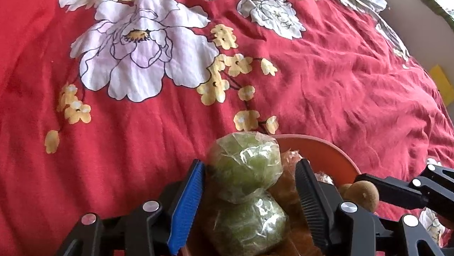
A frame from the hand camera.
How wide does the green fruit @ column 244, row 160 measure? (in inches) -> 1.7 inches or so.
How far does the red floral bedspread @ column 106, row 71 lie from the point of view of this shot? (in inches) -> Looks like 6.0 inches.
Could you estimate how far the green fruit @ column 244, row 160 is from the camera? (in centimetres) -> The camera is 11.9 centimetres from the green fruit @ column 244, row 160.
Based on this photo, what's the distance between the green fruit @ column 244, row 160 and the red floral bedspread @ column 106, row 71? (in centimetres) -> Roughly 13.6 centimetres.
